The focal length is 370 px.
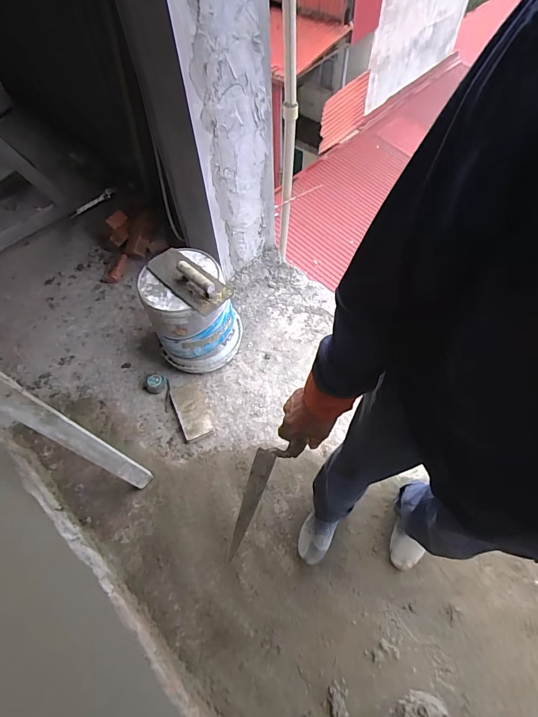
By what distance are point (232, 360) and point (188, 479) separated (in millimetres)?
448

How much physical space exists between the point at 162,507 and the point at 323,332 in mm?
840

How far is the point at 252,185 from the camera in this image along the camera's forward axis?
4.445 feet

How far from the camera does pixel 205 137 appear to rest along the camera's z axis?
3.563ft

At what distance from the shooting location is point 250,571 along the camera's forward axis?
3.598 ft

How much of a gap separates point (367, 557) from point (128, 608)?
2.126 feet

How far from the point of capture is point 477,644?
0.984 m

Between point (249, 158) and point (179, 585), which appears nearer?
point (179, 585)

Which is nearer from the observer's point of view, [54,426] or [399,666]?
[54,426]

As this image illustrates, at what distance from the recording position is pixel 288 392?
4.450ft

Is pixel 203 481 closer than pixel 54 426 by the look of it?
No

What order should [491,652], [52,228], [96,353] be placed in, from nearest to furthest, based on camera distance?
1. [491,652]
2. [96,353]
3. [52,228]

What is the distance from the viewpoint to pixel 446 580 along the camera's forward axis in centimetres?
106.9

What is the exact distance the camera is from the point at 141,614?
99.4 centimetres

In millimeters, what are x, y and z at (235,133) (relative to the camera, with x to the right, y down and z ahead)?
(-102, -710, 1149)

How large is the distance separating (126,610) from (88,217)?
1.732 m

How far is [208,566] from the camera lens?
1.109 meters

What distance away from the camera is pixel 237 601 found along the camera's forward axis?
1.057 meters

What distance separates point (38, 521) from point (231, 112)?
1.242 metres

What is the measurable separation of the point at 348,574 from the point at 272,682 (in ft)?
1.028

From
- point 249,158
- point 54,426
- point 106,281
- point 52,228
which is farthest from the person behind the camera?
point 52,228

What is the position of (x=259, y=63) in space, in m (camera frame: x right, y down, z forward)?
(-0.026, -0.859, 1.053)

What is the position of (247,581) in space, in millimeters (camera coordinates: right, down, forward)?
(-58, 625, 1084)
